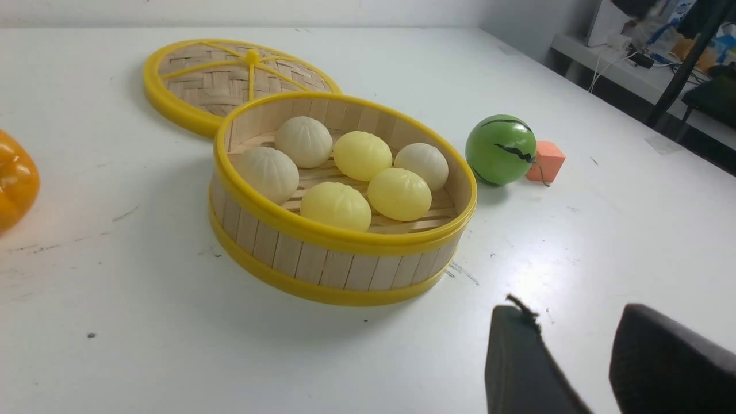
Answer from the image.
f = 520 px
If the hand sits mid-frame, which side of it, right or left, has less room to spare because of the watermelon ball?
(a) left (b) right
b
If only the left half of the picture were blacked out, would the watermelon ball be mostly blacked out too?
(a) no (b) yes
a
